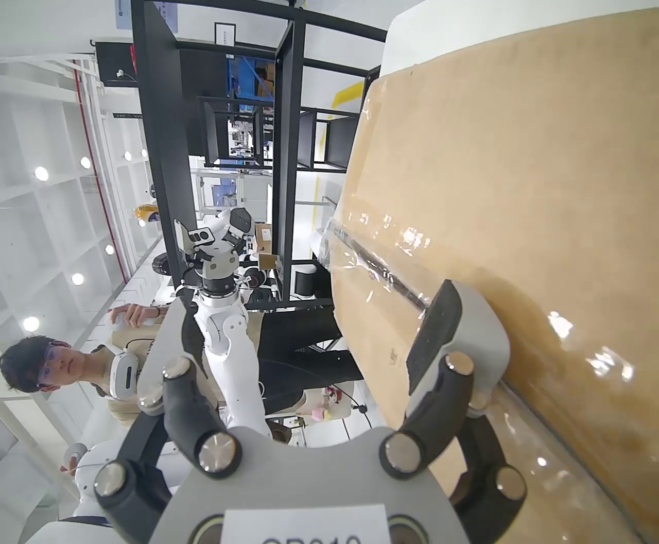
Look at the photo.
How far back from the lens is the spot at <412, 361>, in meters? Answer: approximately 0.088m
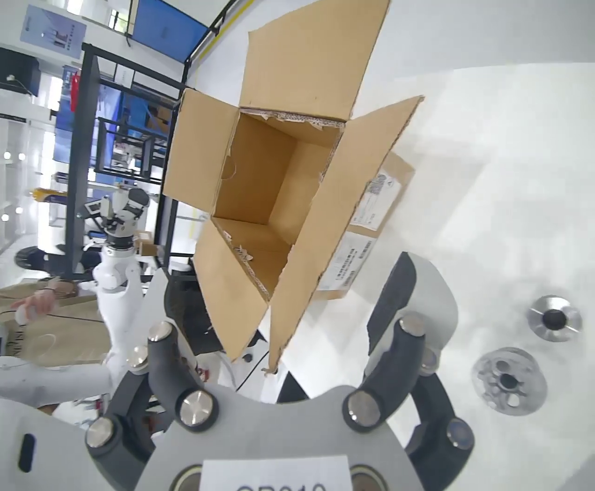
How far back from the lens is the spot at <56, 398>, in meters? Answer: approximately 0.468m
